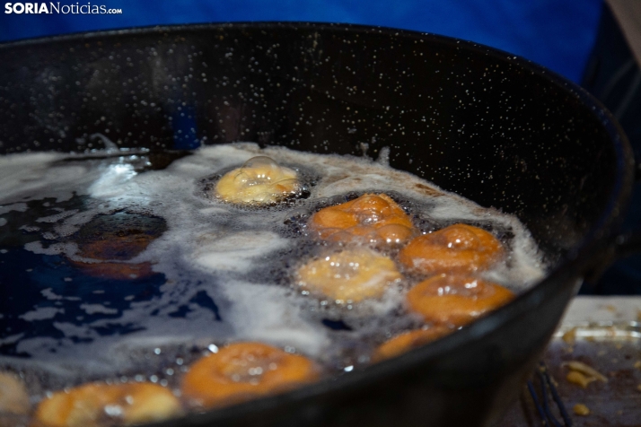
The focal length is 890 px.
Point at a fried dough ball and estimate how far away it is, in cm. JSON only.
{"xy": [245, 374], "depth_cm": 47.7}
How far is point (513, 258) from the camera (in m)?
0.599
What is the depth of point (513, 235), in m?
0.626
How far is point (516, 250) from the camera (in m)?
0.608
